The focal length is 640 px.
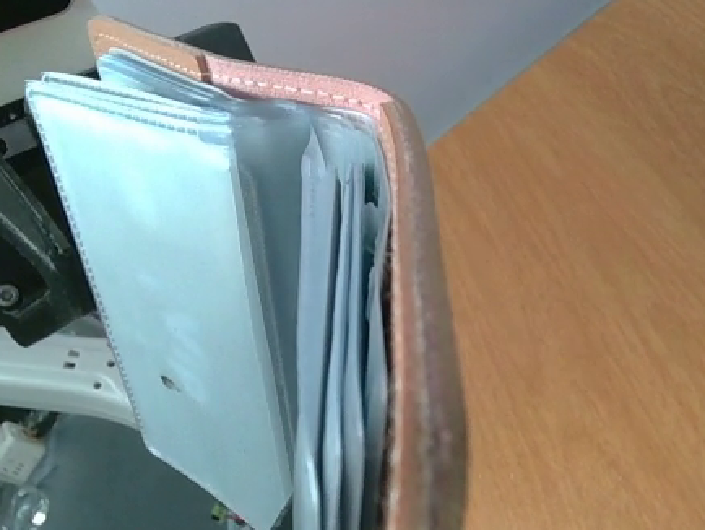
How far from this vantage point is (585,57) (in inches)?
23.13

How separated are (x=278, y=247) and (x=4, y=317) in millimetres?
124

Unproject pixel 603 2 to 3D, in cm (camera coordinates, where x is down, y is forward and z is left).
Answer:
(-27.4, 67.1, -26.3)

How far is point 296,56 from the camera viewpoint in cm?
66.1

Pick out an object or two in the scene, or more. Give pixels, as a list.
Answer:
- blue-grey sleeves (192, 277)

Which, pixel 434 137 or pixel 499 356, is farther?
pixel 434 137

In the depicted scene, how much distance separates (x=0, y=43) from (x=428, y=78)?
56.0 cm

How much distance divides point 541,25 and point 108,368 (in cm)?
54.4

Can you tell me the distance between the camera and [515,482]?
1.373ft

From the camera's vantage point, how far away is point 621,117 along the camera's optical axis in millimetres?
522

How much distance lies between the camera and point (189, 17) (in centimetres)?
61.9

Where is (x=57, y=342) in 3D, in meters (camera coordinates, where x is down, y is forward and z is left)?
(0.058, 0.475, 0.220)

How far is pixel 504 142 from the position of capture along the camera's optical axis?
1.969 ft

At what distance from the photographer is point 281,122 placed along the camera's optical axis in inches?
3.77

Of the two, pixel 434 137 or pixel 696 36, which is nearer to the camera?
pixel 696 36

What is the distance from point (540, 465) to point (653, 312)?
0.125 meters

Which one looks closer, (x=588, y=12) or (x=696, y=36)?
(x=696, y=36)

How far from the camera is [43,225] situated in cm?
14.7
